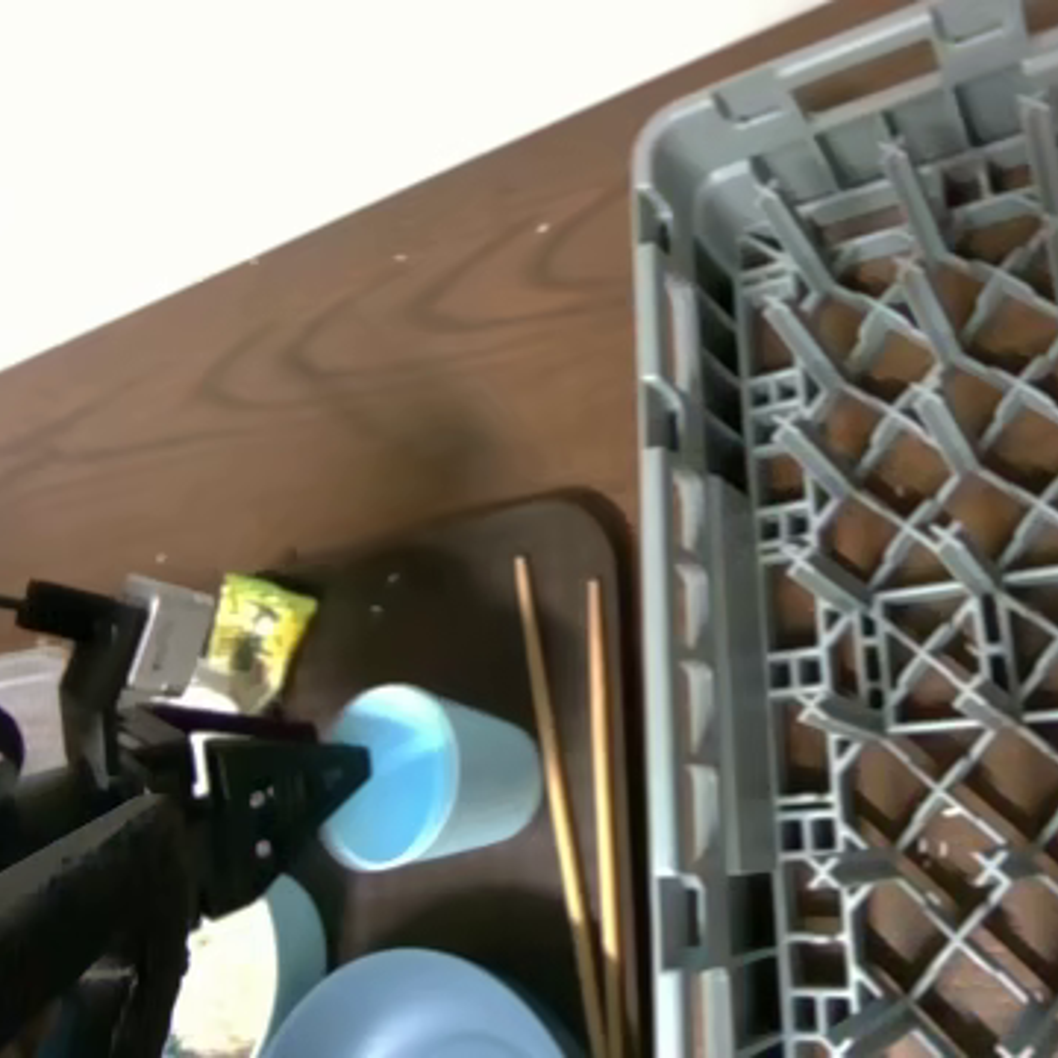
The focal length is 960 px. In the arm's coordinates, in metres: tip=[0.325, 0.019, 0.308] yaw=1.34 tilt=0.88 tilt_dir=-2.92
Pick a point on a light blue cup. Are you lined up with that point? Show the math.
Light blue cup: at (448, 797)
Going straight down, the gripper lands at: (1048, 865)
Offset right in the image ≈ -0.220 m
Offset up in the image ≈ 0.023 m
Image right, in the arm's axes = (cos(yaw), sin(yaw)) = (cos(1.34), sin(1.34)) = (0.229, 0.973)
Image up, in the arm's axes = (-sin(yaw), cos(yaw)) = (-0.973, 0.229)
Move = offset right · image right + offset up · image up = -0.220 · (0.229, 0.973) + 0.023 · (-0.973, 0.229) = (-0.073, -0.209) m
Target = tip + move = (0.325, 0.019) + (-0.073, -0.209) = (0.252, -0.190) m
Length of the move = √((-0.073)² + (-0.209)²) = 0.221 m
Lined up (within 0.02 m)? 0.221 ≥ 0.02, so no
